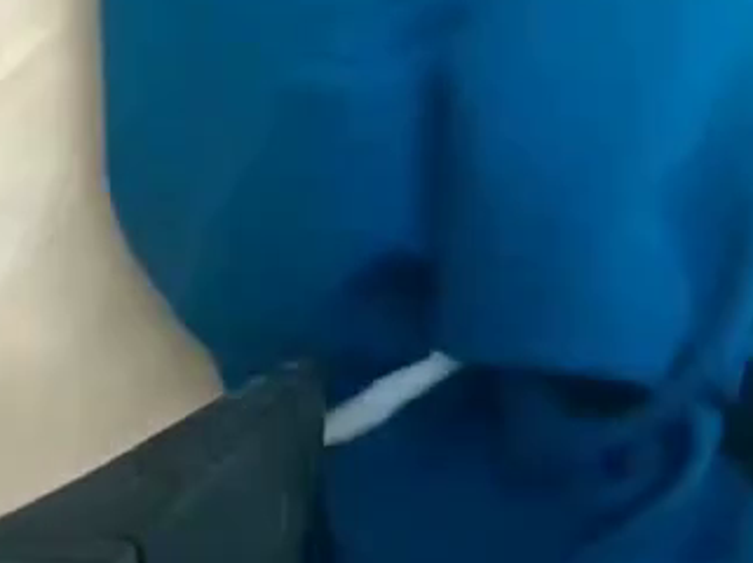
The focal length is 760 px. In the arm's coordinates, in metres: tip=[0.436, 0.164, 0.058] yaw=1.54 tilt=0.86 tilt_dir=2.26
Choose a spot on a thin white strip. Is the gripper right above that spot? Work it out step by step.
Thin white strip: pixel (390, 399)
Going straight down, the gripper lands at: (516, 404)
Offset right in the picture ≈ -0.007 m
Offset up in the picture ≈ 0.001 m
Picture right, in the arm's axes = (cos(yaw), sin(yaw)) = (cos(1.54), sin(1.54)) = (0.031, 1.000)
Picture up, in the arm's axes = (-sin(yaw), cos(yaw)) = (-1.000, 0.031)
Move = offset right × picture right + offset up × picture up = -0.007 × (0.031, 1.000) + 0.001 × (-1.000, 0.031) = (-0.001, -0.007) m
Target = tip + move = (0.436, 0.164) + (-0.001, -0.007) = (0.435, 0.157) m
Distance to move = √((-0.001)² + (-0.007)²) = 0.007 m
Lined up (within 0.02 m)? 0.007 < 0.02, so yes
